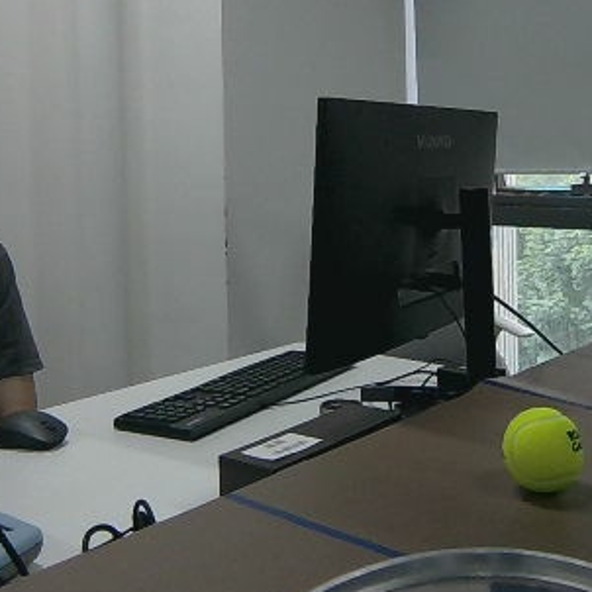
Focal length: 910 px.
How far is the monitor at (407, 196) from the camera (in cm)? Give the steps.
True size ≈ 31.6 cm
Opposite edges: (401, 344), (412, 105)
Size in pixels = √((412 − 401)² + (344 − 105)²) = 239 px
Distance from the camera = focal length × true size ÷ size in pixels = 910 × 31.6 ÷ 239 = 120.3 cm
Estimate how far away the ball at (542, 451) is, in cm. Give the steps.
True size ≈ 6.5 cm
Opposite edges: (542, 408), (542, 491)
Size in pixels = 491 − 408 = 83 px
Distance from the camera = focal length × true size ÷ size in pixels = 910 × 6.5 ÷ 83 = 71.3 cm
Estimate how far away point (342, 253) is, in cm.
107.0
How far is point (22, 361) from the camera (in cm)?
136.9
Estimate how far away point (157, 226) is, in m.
2.537
